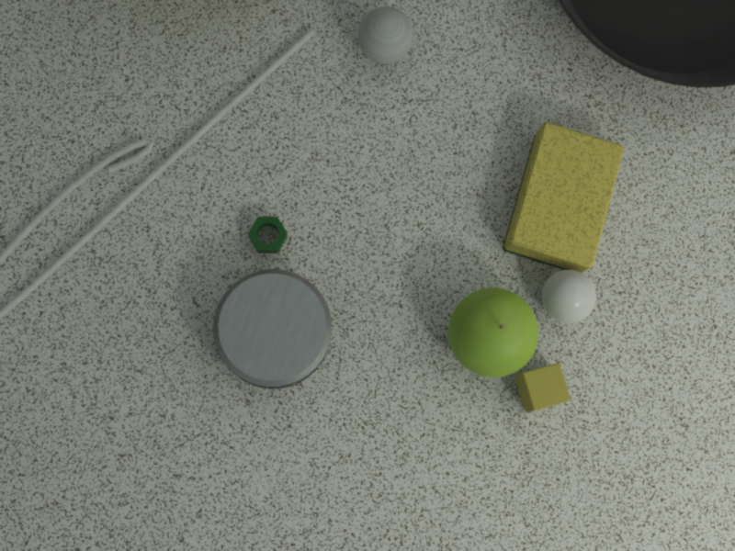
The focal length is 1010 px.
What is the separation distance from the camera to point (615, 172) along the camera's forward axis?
0.759m

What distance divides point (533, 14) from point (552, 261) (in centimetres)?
20.6

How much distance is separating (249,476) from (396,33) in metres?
0.346

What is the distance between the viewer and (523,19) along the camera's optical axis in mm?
811

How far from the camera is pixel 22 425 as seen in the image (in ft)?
2.403

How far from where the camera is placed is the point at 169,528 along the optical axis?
0.727 m

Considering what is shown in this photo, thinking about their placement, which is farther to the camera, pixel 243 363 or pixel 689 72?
pixel 689 72

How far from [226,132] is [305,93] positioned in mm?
69

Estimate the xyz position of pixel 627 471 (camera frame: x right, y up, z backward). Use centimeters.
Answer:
(19.3, -14.6, -75.4)

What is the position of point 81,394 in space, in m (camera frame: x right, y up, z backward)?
(-0.209, -0.087, -0.739)

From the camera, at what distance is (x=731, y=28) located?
816 millimetres

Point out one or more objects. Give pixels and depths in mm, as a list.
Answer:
- cube [542, 387]: 732 mm
- ball [569, 296]: 734 mm
- can [272, 329]: 721 mm
- sponge [563, 198]: 753 mm

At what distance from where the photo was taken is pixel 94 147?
771 millimetres

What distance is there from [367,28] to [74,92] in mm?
230

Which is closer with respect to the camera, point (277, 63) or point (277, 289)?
point (277, 289)

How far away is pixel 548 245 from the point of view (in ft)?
2.448

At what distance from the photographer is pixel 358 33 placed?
0.772 m
